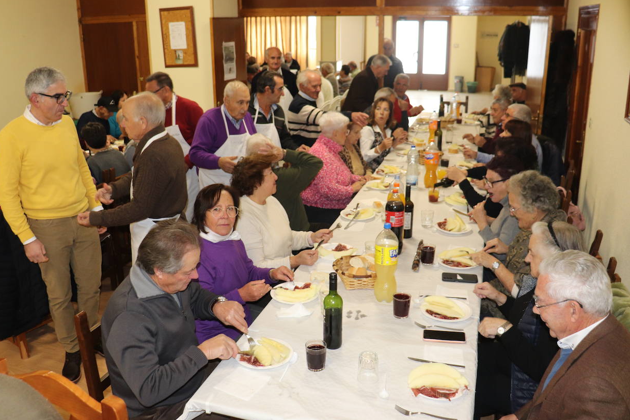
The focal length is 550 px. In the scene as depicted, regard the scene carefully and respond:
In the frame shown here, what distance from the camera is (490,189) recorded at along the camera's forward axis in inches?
146

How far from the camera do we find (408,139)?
648cm

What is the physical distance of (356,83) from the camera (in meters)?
6.92

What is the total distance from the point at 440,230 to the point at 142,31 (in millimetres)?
6104

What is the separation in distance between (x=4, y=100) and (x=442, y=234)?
22.1ft

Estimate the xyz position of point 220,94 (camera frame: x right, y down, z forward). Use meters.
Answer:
(-1.20, -1.46, 6.94)

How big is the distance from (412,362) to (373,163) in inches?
140

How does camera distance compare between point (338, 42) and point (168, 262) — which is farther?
point (338, 42)

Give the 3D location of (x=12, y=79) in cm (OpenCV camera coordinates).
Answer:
(-426, -183, 765)

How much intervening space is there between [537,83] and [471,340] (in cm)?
576

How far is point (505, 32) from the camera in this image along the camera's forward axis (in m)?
10.2

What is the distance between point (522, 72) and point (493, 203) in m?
6.93

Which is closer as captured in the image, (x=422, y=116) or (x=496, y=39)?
(x=422, y=116)

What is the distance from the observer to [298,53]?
14537 millimetres

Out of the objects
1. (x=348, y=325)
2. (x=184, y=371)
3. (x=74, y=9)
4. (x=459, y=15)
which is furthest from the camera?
(x=74, y=9)

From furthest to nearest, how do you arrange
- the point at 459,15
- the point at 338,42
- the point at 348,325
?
1. the point at 338,42
2. the point at 459,15
3. the point at 348,325

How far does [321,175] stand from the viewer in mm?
4372

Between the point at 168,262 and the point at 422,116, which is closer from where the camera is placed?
the point at 168,262

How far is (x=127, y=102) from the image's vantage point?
10.8 ft

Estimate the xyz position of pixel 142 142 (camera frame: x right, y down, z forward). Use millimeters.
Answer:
(-1022, -400, 3247)

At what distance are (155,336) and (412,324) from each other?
3.49 ft

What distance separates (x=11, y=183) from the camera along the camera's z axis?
9.99 feet

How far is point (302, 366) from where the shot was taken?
2.07 m
